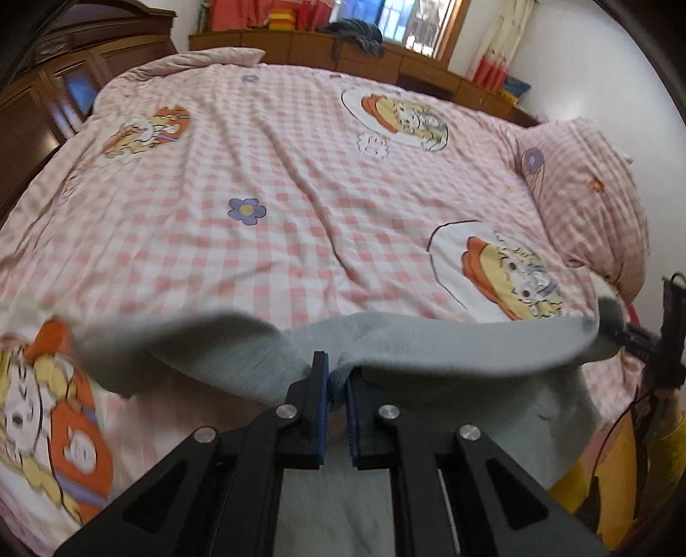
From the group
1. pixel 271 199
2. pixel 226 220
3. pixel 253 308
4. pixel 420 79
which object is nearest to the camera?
pixel 253 308

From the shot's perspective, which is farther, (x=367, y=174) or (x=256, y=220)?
(x=367, y=174)

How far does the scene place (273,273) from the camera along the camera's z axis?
0.282 meters

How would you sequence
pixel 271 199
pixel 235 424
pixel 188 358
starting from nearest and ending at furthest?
pixel 188 358 → pixel 235 424 → pixel 271 199

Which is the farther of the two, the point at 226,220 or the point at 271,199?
the point at 271,199

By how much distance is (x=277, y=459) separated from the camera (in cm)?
6.0

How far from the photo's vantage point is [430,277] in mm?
333

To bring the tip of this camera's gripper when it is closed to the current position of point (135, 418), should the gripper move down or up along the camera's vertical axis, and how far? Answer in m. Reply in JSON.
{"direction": "down", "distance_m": 0.072}

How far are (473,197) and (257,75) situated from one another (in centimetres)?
71.2

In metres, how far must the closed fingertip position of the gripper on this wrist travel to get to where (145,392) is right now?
0.173

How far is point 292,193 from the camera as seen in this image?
1.209 ft

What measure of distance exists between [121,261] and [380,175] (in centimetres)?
44.1

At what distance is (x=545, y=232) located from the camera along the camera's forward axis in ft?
1.739

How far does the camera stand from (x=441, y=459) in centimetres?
6.1

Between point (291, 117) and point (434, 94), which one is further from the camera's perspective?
point (434, 94)

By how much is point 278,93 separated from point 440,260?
61.5 centimetres

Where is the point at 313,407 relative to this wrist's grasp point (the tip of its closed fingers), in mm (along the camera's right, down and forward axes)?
(-6, 2, -52)

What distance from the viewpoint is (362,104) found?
592 mm

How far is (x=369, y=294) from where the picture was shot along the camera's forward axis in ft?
0.950

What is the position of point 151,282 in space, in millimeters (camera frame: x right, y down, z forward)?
(-191, -12, 232)

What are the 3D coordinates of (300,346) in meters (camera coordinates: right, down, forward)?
(-0.016, 0.027, 0.132)

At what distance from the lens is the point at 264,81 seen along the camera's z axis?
563 mm

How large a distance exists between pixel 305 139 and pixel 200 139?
0.698 ft

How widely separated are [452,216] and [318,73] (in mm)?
684

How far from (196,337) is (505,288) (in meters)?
0.419

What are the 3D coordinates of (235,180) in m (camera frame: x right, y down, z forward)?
(-0.148, -0.173, 0.356)

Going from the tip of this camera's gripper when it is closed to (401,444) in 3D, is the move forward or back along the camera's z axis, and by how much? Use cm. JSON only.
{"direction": "back", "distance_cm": 7.0}
